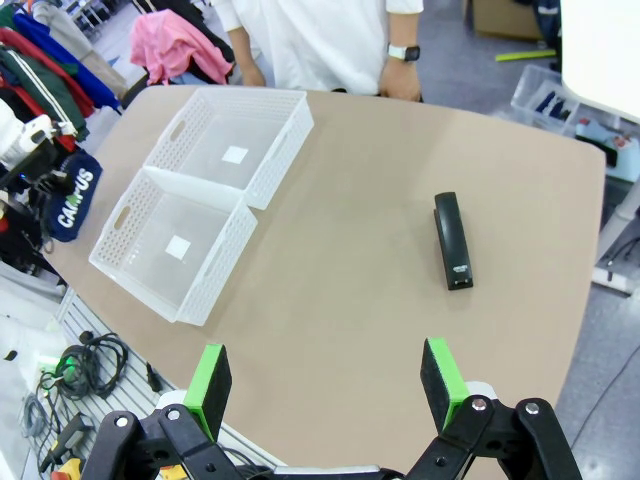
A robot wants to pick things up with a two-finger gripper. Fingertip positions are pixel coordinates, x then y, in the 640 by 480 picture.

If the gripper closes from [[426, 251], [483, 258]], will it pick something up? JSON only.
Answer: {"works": true}

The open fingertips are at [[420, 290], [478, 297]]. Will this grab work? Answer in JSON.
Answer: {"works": false, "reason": "slips"}

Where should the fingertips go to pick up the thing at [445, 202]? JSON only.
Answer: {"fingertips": [[433, 246], [471, 240]]}

